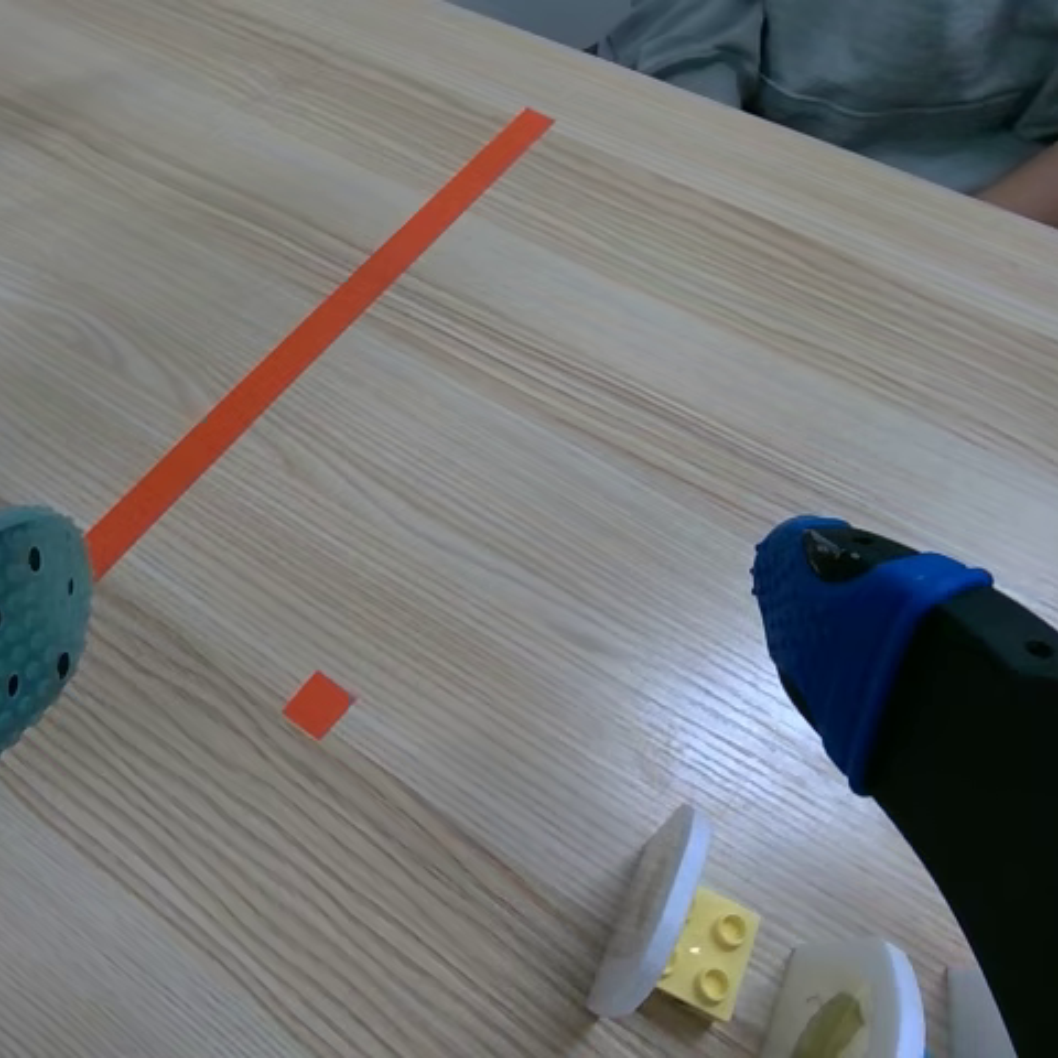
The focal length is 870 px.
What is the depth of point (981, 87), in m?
0.599
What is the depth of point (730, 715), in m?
0.311
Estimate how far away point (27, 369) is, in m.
0.393
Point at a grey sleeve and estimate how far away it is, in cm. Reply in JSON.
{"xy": [697, 45], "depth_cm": 64.2}
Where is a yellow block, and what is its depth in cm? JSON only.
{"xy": [713, 953], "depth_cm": 25.5}
